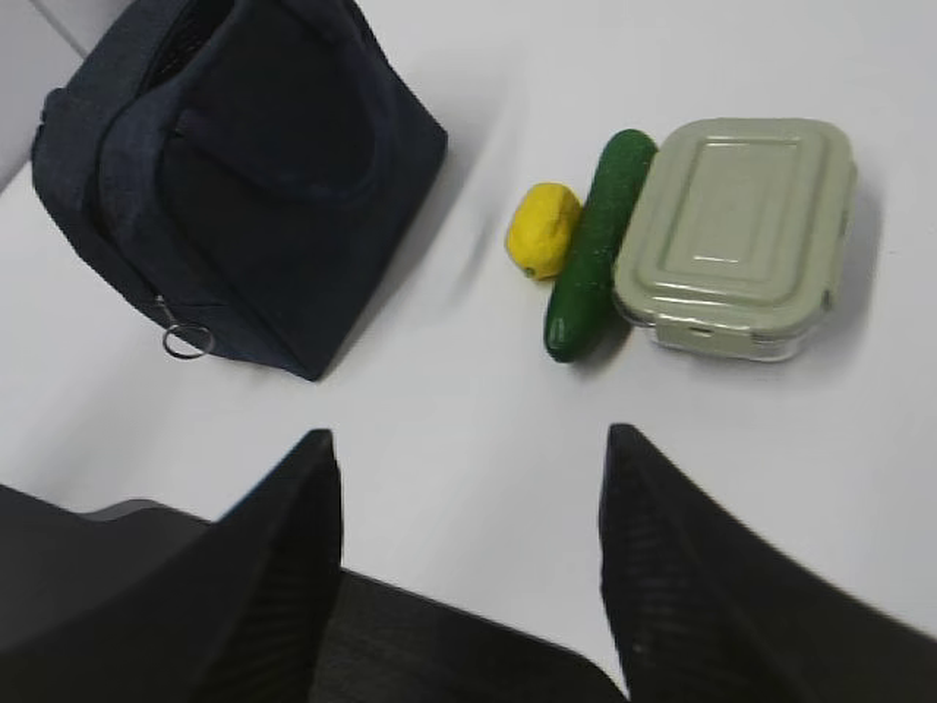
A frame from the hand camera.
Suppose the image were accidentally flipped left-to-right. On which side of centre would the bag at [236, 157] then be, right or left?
right

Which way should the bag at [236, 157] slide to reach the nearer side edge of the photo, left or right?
left

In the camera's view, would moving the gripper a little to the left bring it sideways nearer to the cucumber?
no

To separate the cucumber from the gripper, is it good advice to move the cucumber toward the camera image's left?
no

